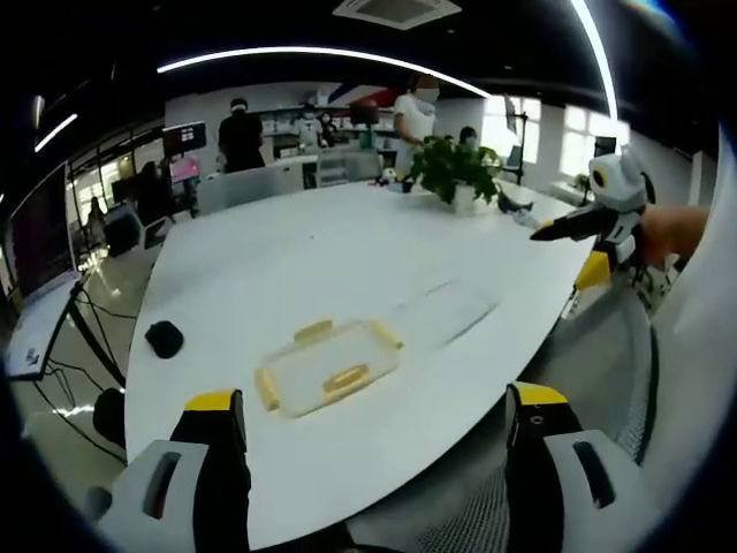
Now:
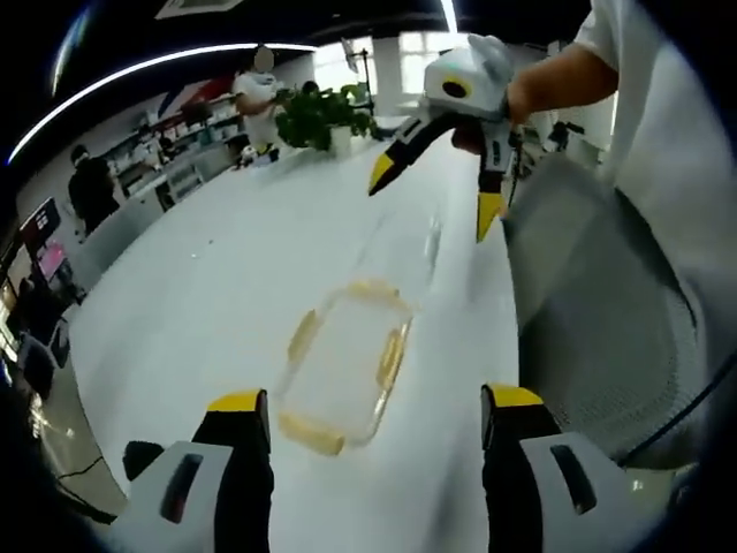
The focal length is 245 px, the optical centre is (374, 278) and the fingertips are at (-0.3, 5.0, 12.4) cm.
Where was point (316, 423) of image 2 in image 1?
[272, 384]
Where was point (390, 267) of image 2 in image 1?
[411, 327]
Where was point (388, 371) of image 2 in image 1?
[339, 387]
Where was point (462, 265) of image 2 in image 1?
[467, 358]
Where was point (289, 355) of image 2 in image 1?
[295, 338]
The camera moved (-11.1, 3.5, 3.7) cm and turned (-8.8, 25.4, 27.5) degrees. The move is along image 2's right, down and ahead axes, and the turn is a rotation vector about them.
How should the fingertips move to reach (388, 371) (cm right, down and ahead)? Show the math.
Same point in image 1: (339, 387)
Lens distortion: small
Corrected for the turn = (339, 387) rotated by (8.8, -25.4, -27.5) degrees = (277, 386)
Disparity in x = 277 - 388 = -111 px
Pixels from centre = 277 - 374 = -97 px
Depth = (focal length · move right - pixels from centre · move ahead) / disparity = (245 · (-11.1) - (-97) · 3.7) / (-111) = (-2719.5 - (-358.9)) / (-111) = -2360.6 / (-111) = 21.3 cm
Right of the camera ≈ 1.3 cm
Down from the camera ≈ 8.6 cm
Offset = (right, down, depth) - fingertips = (1.3, 8.6, 21.3) - (-0.3, 5.0, 12.4) = (1.6, 3.6, 8.9) cm
Would the fingertips close on that exact spot? no
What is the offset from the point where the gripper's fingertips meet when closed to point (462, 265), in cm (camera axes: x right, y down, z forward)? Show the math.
Same point in image 1: (467, 358)
Lens distortion: too large to triangulate
Depth ≈ 33.6 cm
Right of the camera ≈ 12.6 cm
Down from the camera ≈ -1.8 cm
Offset = (right, down, depth) - fingertips = (12.6, -1.8, 33.6) - (-0.3, 5.0, 12.4) = (12.9, -6.8, 21.2) cm
Would the fingertips close on that exact spot? no
